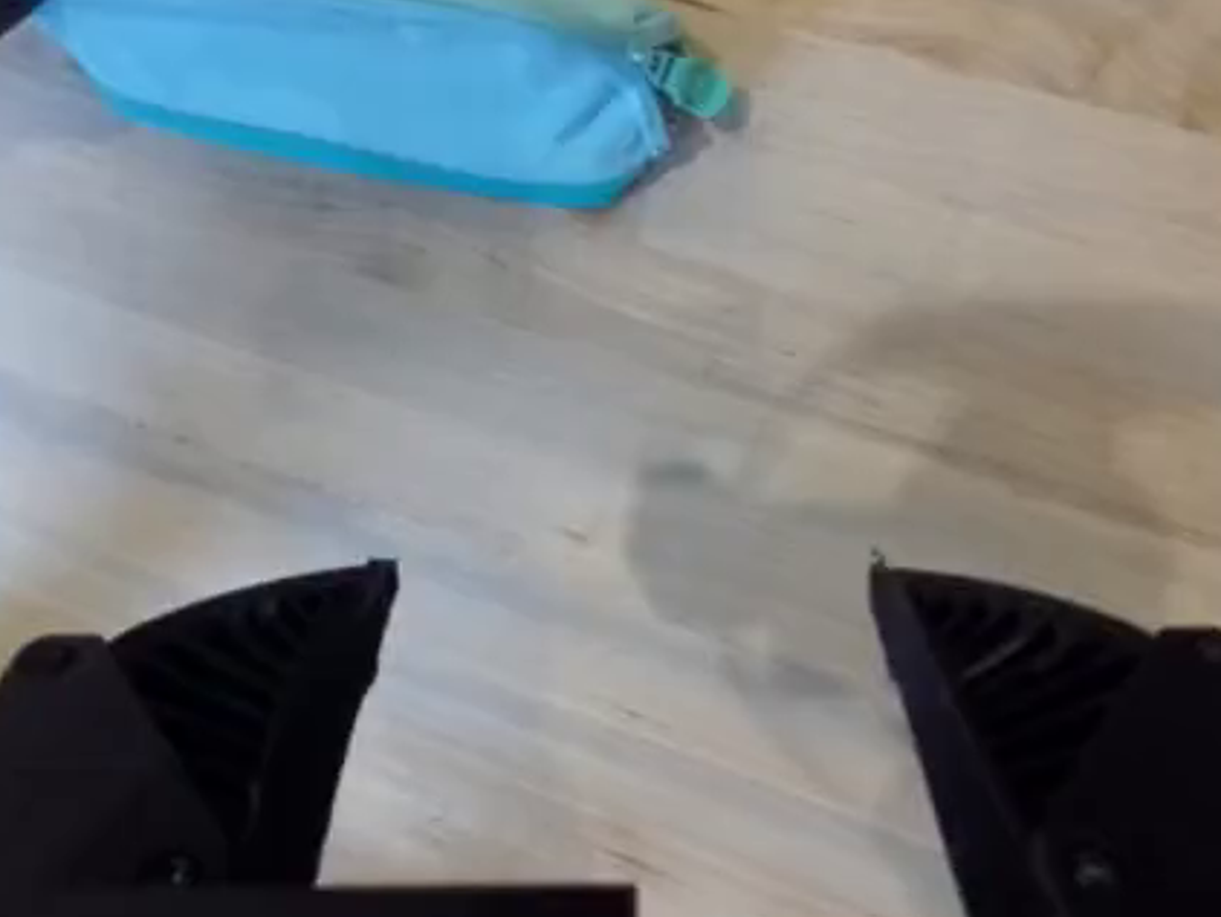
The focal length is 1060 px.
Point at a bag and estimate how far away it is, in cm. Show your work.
Location: (366, 82)
Edges: (108, 98), (736, 98)
Size in pixels = 736 - 108 = 628 px
Actual size ~ 23.1 cm
Distance = focal length * actual size / size in pixels = 1060 * 23.1 / 628 = 39.0 cm
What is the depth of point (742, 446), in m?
0.414
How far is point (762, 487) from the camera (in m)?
0.414
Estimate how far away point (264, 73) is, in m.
0.368
